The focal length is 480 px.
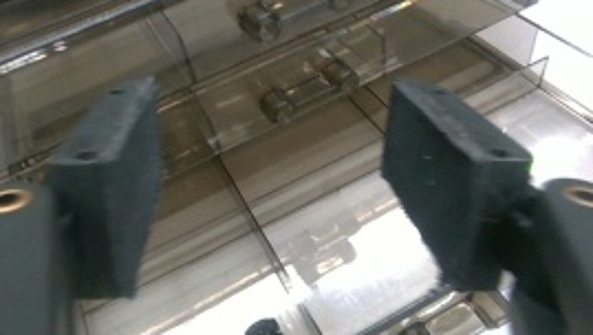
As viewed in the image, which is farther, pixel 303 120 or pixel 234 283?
pixel 303 120

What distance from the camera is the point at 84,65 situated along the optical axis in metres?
0.131

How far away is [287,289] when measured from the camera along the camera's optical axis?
17.5 centimetres

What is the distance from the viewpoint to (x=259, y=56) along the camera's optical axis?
6.15 inches

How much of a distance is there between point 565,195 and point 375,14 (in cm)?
10.6

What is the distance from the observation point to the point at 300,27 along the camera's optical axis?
5.92 inches

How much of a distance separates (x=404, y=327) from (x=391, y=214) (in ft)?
0.172

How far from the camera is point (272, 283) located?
17.8cm

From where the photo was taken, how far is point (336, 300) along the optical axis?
171 mm

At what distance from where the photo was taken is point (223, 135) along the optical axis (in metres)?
0.172

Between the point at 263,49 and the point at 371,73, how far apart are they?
50mm

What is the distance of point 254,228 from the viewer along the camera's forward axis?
0.636 ft

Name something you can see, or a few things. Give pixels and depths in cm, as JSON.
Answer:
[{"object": "lowest drawer", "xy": [245, 322], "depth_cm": 16.8}]

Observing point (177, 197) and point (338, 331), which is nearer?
point (338, 331)

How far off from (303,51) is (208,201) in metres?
0.080

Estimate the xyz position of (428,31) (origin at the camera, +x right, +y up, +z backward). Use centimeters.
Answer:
(5.1, 5.3, -18.9)

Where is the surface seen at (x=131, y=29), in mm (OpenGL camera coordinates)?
(-47, 39, -131)
